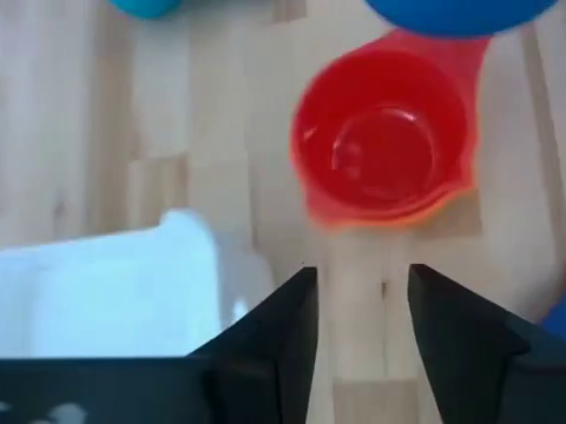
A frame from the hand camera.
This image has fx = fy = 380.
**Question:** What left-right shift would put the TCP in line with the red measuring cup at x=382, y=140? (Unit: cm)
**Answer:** Right: 2.2 centimetres

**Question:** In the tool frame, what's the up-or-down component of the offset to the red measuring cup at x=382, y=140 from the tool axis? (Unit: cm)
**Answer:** Up: 2.1 centimetres

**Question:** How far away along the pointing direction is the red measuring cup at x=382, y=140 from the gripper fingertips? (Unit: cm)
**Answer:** ~12.9 centimetres

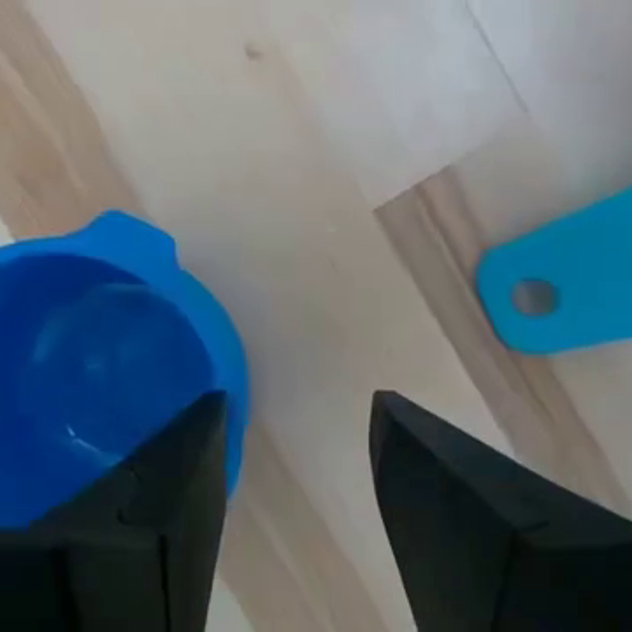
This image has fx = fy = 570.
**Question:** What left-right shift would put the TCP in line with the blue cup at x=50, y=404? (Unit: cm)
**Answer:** Left: 6.3 centimetres

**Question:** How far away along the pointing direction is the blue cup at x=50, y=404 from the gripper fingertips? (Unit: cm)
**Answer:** ~4.0 centimetres

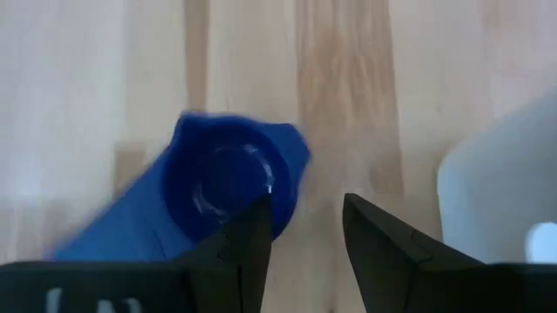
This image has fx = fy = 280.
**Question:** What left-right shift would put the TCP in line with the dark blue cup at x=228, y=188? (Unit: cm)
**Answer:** Left: 3.2 centimetres

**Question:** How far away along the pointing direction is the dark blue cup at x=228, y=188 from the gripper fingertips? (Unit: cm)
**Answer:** ~0.6 centimetres

